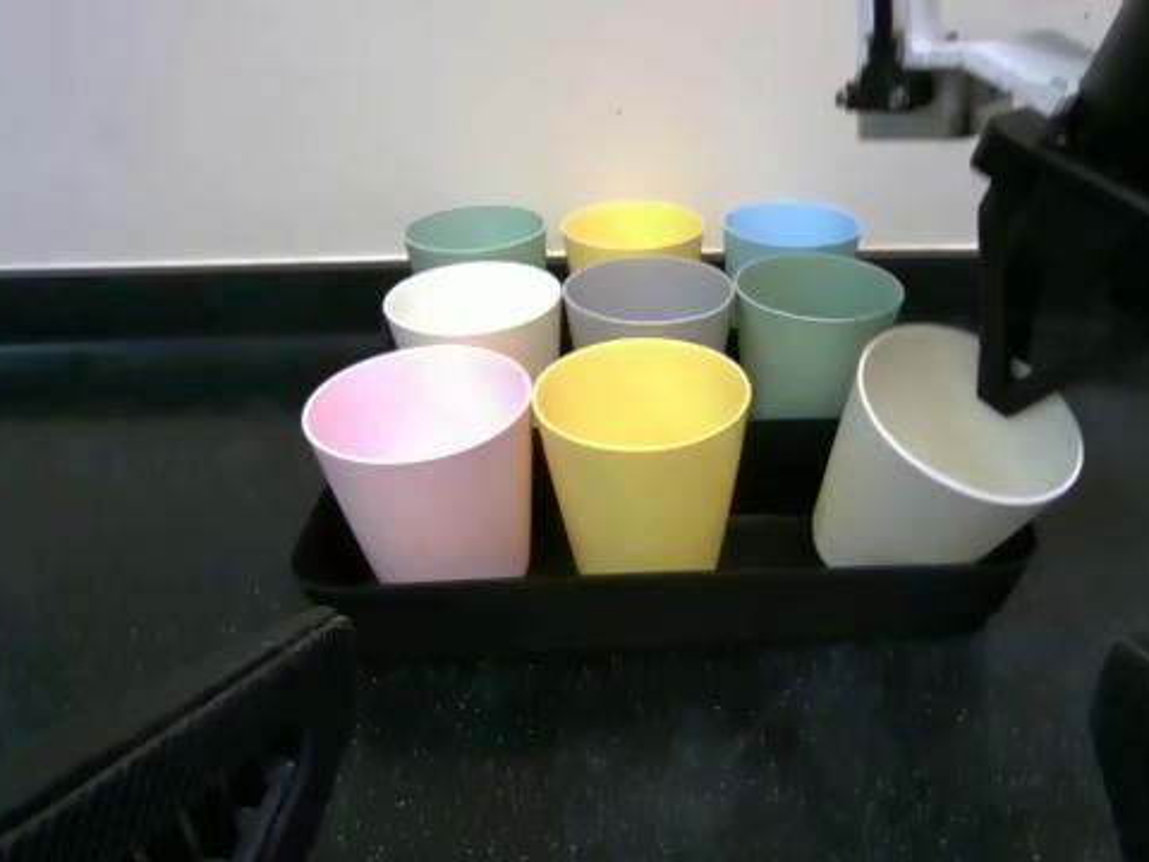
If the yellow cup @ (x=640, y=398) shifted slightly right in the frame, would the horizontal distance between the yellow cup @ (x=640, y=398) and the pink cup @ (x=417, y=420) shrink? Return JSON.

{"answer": "no"}

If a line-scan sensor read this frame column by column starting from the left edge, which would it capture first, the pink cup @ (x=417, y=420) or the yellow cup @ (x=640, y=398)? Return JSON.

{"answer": "the pink cup"}

